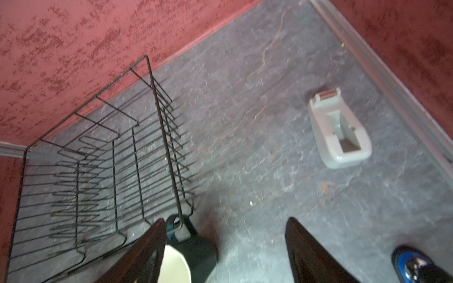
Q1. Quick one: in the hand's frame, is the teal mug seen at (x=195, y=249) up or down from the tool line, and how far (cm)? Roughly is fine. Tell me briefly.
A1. Move 16cm down.

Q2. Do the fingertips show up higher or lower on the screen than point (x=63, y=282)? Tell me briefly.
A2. In the picture, the fingertips appear higher than point (x=63, y=282).

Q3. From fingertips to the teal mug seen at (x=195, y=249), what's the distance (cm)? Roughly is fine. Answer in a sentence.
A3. The teal mug seen at (x=195, y=249) sits 19cm from the gripper's fingertips.

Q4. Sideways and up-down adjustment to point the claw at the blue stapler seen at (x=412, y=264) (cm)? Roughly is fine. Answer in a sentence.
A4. To line the gripper up with the blue stapler seen at (x=412, y=264), it should move 24cm right and 14cm down.

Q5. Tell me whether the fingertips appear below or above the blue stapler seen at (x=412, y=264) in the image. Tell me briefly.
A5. In the image, the fingertips are above the blue stapler seen at (x=412, y=264).

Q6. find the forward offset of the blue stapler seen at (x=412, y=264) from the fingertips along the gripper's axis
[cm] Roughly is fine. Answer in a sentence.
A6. Projected onto the approach axis, the distance from the fingertips to the blue stapler seen at (x=412, y=264) comes to 5cm.

